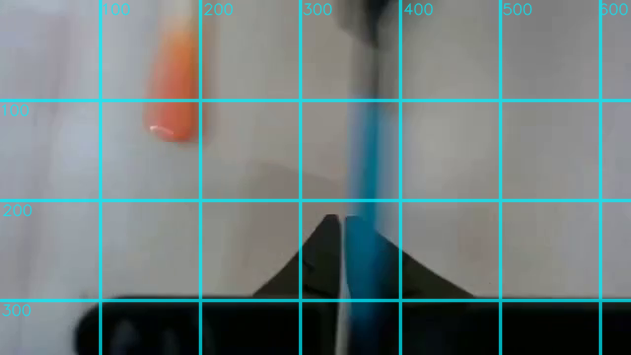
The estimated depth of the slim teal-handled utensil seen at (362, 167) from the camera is 5 inches.
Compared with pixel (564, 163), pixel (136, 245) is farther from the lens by 1 inch.
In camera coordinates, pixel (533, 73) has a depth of 5 inches.
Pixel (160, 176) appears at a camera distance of 6 inches.
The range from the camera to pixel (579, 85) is 4 inches.
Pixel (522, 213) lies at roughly 5 inches from the camera.
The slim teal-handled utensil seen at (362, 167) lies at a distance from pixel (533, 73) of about 3 inches.
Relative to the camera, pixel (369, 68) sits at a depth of 5 inches.
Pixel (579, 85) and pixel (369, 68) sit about 3 inches from each other.
